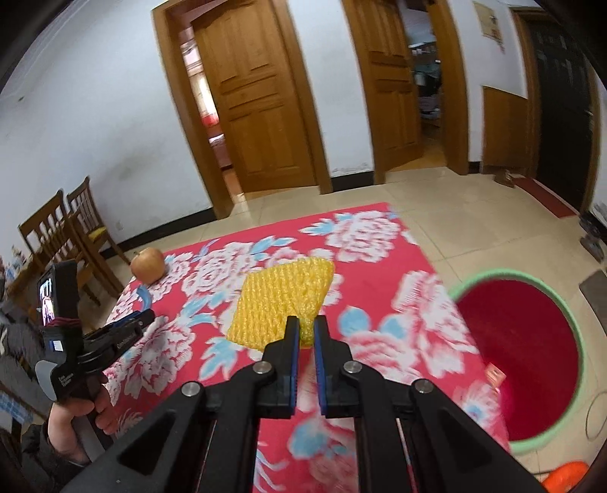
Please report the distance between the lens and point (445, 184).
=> ~1.59 metres
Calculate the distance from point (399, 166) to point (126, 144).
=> ~2.50 metres
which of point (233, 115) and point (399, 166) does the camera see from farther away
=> point (399, 166)
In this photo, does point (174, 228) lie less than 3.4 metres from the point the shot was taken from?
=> yes
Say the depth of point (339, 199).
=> ~1.66 metres
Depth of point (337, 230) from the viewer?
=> ~0.37 metres
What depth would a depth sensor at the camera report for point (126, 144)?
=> ~1.31 metres
